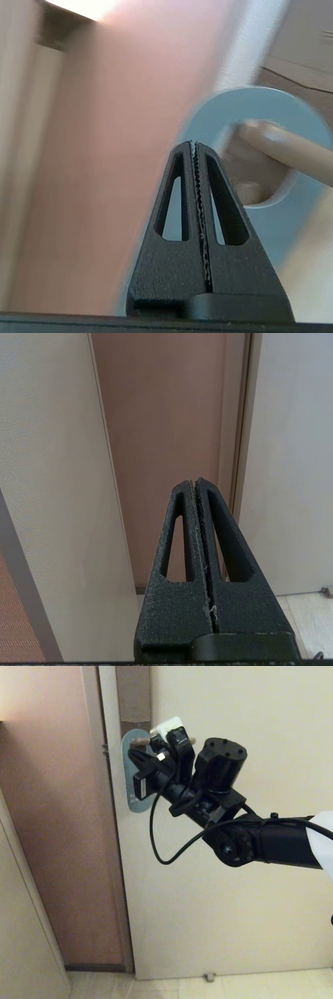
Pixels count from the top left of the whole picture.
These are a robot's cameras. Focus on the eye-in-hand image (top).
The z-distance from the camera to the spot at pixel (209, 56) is 28.1 centimetres.
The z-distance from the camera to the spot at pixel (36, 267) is 54.7 centimetres.
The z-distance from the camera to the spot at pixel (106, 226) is 40.7 centimetres.
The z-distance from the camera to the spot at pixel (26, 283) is 57.8 centimetres.
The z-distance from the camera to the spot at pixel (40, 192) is 52.5 centimetres.
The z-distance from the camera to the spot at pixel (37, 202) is 53.4 centimetres.
